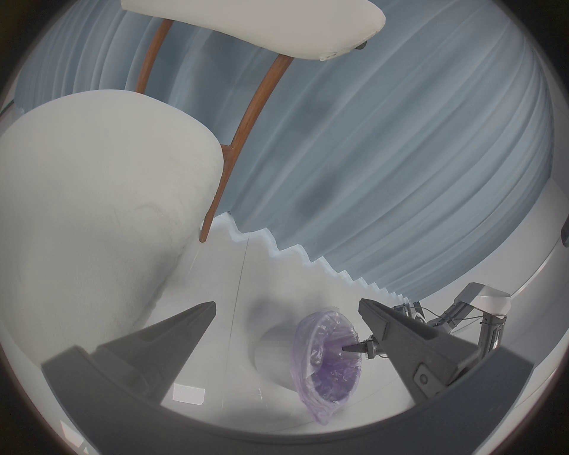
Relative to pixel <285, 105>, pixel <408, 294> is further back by 872 mm.
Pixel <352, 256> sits 808 mm from the camera.
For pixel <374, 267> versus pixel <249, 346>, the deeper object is pixel <374, 267>.
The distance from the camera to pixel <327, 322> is 367 mm.
